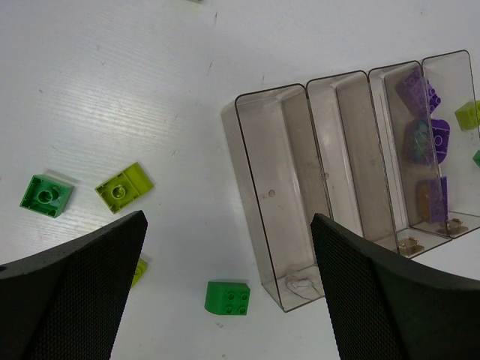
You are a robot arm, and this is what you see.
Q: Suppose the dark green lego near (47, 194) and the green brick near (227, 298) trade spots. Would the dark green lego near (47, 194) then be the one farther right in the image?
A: yes
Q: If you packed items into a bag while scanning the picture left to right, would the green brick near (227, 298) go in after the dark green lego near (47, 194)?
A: yes
